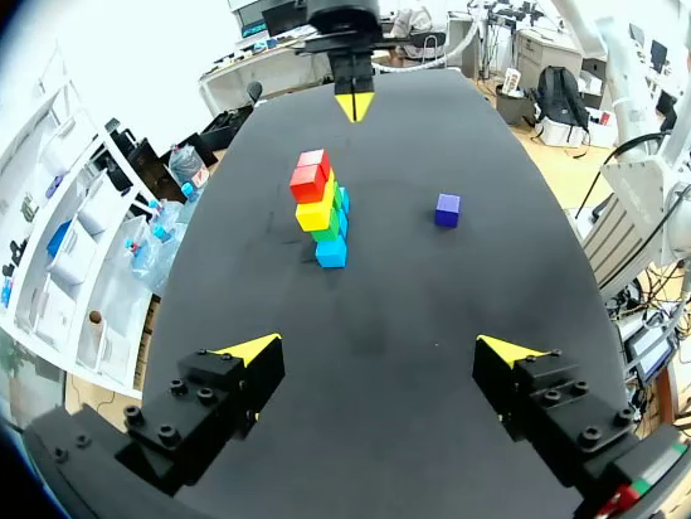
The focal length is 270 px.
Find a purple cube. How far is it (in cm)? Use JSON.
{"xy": [447, 212], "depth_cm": 33.1}
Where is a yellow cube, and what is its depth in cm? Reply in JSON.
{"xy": [312, 217], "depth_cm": 28.5}
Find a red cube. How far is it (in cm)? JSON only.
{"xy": [307, 183], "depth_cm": 26.5}
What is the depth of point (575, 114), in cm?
132.0
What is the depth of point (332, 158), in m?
0.484
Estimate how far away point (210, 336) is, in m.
0.300
